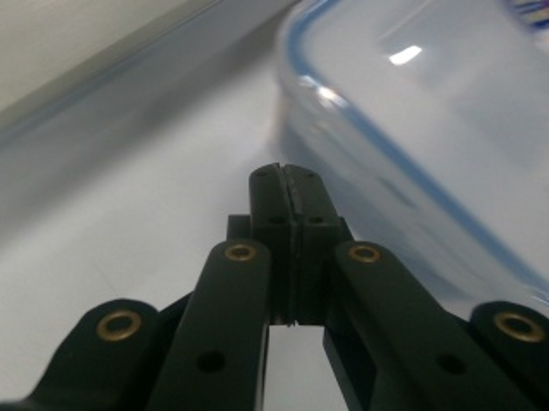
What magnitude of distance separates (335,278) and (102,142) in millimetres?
132

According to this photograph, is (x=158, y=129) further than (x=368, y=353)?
Yes

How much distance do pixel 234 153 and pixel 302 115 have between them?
60 millimetres

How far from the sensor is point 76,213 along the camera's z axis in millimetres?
154

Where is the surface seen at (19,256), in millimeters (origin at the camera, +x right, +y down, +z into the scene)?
(-104, 21, 145)

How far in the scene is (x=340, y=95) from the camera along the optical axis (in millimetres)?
109

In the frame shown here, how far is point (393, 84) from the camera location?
0.110 metres

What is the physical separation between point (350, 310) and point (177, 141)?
0.411ft

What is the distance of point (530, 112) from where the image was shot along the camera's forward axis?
4.40 inches

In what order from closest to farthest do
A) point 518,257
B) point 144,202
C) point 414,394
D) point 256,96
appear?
point 414,394 → point 518,257 → point 144,202 → point 256,96

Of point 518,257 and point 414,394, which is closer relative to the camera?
point 414,394

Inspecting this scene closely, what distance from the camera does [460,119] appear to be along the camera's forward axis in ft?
0.358

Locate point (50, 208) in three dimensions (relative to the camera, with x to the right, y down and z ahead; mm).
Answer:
(-95, 1, 153)

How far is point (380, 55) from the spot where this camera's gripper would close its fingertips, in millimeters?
52

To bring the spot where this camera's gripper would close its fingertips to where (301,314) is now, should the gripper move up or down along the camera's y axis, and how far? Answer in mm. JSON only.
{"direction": "down", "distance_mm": 30}

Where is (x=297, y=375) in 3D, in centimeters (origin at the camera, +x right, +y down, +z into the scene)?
(0.9, 6.7, 14.6)

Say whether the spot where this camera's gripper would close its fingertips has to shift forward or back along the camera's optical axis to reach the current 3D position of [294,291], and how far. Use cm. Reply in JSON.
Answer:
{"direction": "back", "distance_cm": 2.0}

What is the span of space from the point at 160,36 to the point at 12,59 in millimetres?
66

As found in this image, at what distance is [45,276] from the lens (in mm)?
144

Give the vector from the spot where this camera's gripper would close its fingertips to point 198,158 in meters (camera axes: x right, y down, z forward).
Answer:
(-0.034, -0.017, 0.060)

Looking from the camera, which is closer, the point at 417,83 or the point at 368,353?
the point at 368,353

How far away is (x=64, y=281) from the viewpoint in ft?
0.475

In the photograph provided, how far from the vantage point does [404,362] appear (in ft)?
0.173

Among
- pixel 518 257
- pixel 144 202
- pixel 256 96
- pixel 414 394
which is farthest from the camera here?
pixel 256 96

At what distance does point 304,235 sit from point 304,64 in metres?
0.054

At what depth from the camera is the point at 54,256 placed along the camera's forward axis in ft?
0.483

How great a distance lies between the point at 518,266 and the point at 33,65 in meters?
0.192
